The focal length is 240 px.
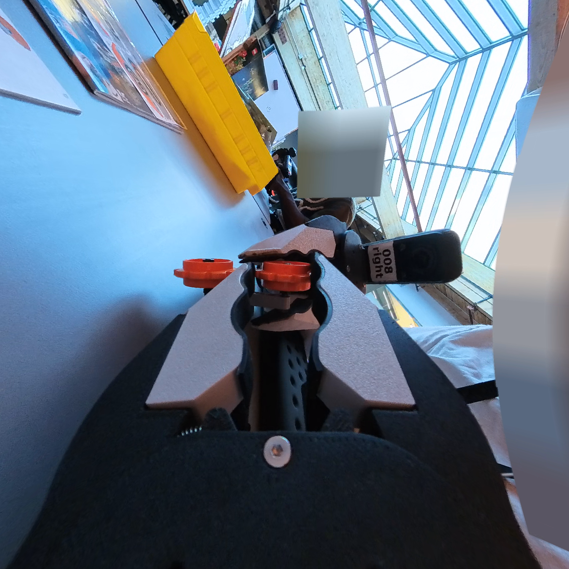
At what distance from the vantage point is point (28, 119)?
124 millimetres

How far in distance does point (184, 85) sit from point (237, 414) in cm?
55.4

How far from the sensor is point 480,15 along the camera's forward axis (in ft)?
15.67

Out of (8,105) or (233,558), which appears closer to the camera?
(233,558)

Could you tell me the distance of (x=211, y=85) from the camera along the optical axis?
43.7cm

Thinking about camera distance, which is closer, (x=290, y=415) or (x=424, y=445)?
(x=424, y=445)

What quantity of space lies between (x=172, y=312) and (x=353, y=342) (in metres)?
0.12

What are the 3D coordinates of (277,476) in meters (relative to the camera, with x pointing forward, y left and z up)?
(0.047, 0.001, -0.037)

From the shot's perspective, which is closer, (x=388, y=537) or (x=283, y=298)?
(x=388, y=537)

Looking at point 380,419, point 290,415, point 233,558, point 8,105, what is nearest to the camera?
point 233,558

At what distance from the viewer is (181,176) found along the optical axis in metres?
0.28

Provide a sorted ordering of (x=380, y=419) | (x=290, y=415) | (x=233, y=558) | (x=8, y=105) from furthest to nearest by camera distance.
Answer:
(x=290, y=415) → (x=8, y=105) → (x=380, y=419) → (x=233, y=558)

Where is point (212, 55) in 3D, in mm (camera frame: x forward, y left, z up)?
(417, 125, 399)

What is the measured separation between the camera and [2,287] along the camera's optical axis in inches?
3.21

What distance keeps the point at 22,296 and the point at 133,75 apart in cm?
32.8

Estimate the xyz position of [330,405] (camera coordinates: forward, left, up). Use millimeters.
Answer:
(72, -14, -36)

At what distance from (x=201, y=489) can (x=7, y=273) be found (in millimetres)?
101

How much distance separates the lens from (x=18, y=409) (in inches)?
2.82

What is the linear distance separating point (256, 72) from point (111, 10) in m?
0.87

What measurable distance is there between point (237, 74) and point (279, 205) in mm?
526

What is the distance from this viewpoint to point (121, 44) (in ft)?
0.97

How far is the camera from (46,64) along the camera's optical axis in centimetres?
15.6

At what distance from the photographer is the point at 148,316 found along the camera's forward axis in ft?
0.44
